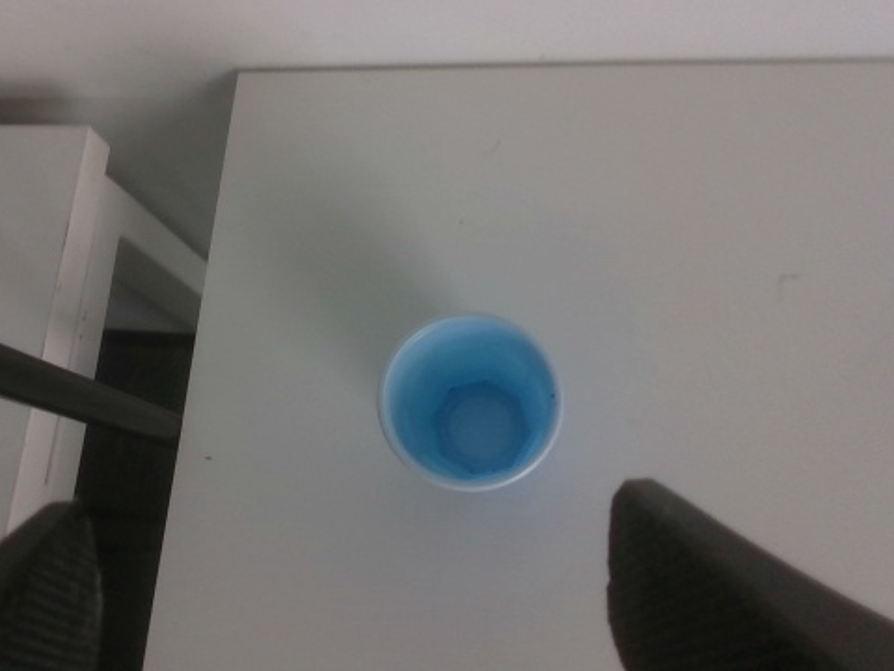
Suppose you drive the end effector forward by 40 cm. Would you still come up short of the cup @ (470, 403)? no
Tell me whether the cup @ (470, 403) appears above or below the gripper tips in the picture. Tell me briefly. The cup @ (470, 403) appears above the gripper tips in the picture.
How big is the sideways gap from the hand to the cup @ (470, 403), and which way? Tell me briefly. From here, 6.1 cm to the right.
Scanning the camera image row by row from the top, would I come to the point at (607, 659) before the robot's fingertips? No.
